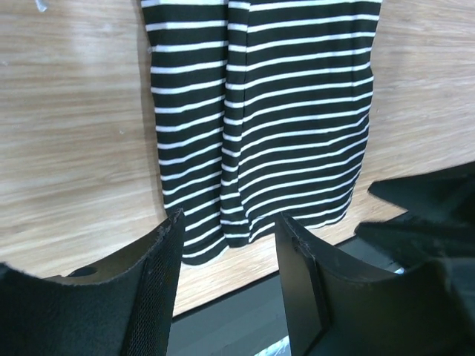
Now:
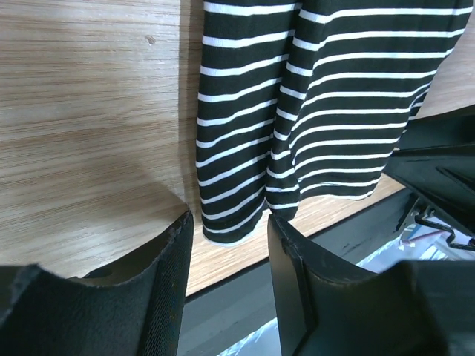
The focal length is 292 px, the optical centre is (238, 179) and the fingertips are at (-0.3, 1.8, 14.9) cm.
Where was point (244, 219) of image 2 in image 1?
[207, 247]
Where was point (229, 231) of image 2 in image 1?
[195, 255]
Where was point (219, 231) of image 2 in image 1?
[187, 257]
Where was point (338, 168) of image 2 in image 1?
[285, 198]
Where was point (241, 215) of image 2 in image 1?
[204, 243]
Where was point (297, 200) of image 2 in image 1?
[248, 231]
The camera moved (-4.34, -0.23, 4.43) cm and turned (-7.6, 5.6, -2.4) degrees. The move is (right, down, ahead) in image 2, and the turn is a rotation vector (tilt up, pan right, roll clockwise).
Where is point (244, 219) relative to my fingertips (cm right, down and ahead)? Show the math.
Same point in image 1: (207, 247)
Lens distortion: small
Without the rotation = (207, 247) rotated by (7.6, -5.6, 2.4) degrees = (177, 206)
Shift in x = 177 - 244 = -67 px
Pixels from centre = 177 - 238 = -61 px
Depth = (focal length × move right - pixels from centre × move ahead) / shift = (292 × (-4.34) - (-61) × 4.43) / (-67) = (-1267.28 - (-270.23)) / (-67) = -997.05 / (-67) = 14.9 cm
Right of the camera = (x - centre x) × depth / focal length = (244 - 238) × 14.9 / 292 = 0.3 cm
Down from the camera = (y - centre y) × depth / focal length = (219 - 179) × 14.9 / 292 = 2.0 cm
Offset = (right, down, depth) - fingertips = (0.3, 2.0, 14.9) - (-0.3, 1.8, 14.9) = (0.6, 0.2, 0.0) cm
Between the fingers? yes
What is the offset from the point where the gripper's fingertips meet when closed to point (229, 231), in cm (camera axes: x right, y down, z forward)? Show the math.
Same point in image 1: (195, 255)
Lens distortion: small
Without the rotation = (195, 255) rotated by (7.6, -5.6, 2.4) degrees = (164, 213)
Shift in x = 164 - 229 = -65 px
Pixels from centre = 164 - 238 = -74 px
Depth = (focal length × move right - pixels from centre × move ahead) / shift = (292 × (-4.34) - (-74) × 4.43) / (-65) = (-1267.28 - (-327.82)) / (-65) = -939.46 / (-65) = 14.5 cm
Right of the camera = (x - centre x) × depth / focal length = (229 - 238) × 14.5 / 292 = -0.4 cm
Down from the camera = (y - centre y) × depth / focal length = (231 - 179) × 14.5 / 292 = 2.6 cm
Offset = (right, down, depth) - fingertips = (-0.4, 2.6, 14.5) - (-0.3, 1.8, 14.9) = (-0.1, 0.8, -0.4) cm
Between the fingers? yes
